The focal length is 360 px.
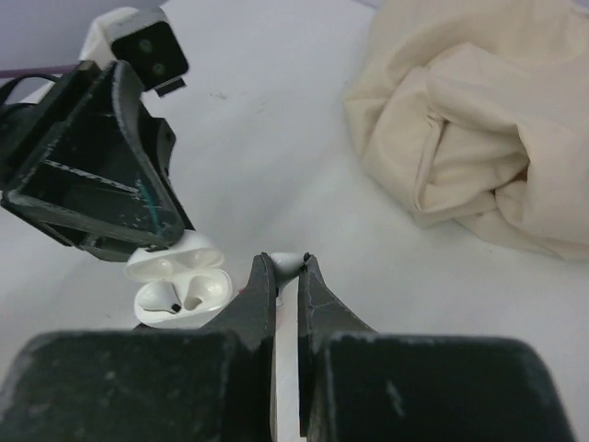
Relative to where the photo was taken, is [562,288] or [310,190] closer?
[562,288]

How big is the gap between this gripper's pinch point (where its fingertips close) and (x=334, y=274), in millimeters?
214

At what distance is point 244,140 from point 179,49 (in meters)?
0.21

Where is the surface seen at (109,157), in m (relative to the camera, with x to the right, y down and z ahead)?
(-0.095, -0.033, 0.182)

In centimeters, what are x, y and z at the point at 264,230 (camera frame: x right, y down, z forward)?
(-3.2, 0.9, 39.0)

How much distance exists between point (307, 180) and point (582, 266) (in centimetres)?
27.8

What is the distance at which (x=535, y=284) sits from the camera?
326 mm

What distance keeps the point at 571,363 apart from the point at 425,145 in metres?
0.22

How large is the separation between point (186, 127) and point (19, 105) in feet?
0.90

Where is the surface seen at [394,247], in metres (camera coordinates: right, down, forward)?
(0.100, 0.025, 0.361)

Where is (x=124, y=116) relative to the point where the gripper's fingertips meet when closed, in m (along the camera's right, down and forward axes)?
(-0.088, -0.072, 0.039)

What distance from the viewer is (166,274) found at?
16.8 centimetres

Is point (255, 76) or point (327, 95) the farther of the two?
point (255, 76)

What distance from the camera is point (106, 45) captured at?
0.727ft

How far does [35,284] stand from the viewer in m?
0.40

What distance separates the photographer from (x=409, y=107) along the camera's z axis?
0.34 metres

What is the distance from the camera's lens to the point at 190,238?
0.16m

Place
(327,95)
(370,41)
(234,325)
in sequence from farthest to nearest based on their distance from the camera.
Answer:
(327,95), (370,41), (234,325)

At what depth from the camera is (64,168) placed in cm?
17.1

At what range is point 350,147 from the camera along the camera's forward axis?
42.6 centimetres

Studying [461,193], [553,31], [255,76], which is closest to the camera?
[461,193]

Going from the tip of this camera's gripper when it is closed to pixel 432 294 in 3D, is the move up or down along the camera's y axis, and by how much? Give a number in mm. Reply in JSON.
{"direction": "down", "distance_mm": 50}

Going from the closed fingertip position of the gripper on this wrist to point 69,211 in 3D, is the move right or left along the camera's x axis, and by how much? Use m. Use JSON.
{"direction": "left", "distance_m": 0.100}

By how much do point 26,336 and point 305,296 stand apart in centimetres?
40.4

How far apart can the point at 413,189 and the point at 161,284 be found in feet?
0.73

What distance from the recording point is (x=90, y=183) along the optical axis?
173 mm

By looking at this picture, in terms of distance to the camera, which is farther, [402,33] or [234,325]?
[402,33]
